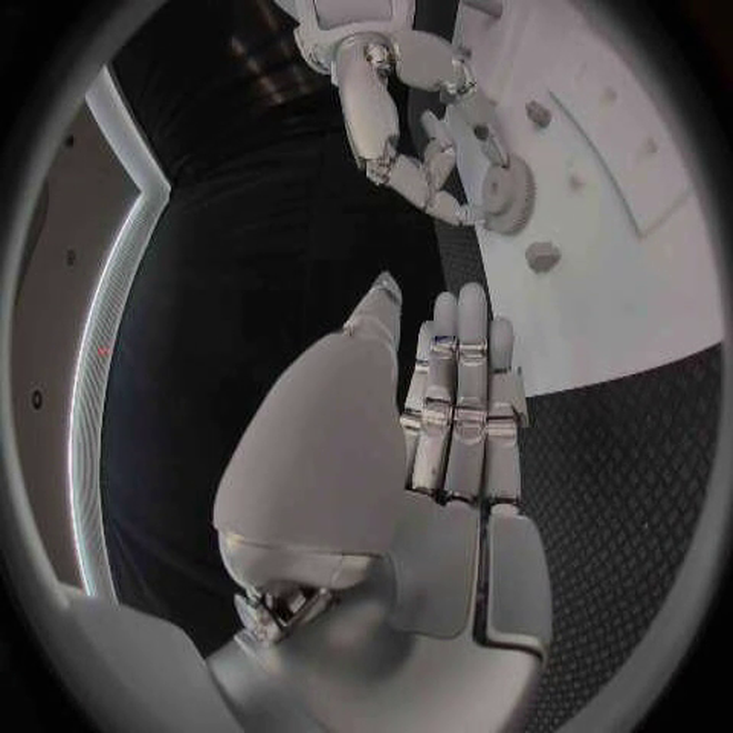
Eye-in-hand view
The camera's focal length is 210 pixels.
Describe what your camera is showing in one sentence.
A fisheye view from the wrist shows a light grey robotic hand with its fingers extended, while another robotic hand at the top holds a round toothed part over a white surface with a few small parts on it.
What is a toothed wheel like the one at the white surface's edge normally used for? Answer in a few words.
Transmitting rotation between machine parts.
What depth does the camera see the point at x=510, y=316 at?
6.8 inches.
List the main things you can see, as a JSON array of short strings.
["robotic hand in the foreground", "second robotic hand", "toothed gear", "small grey parts", "white work surface", "dark textured surface", "bright light strip"]
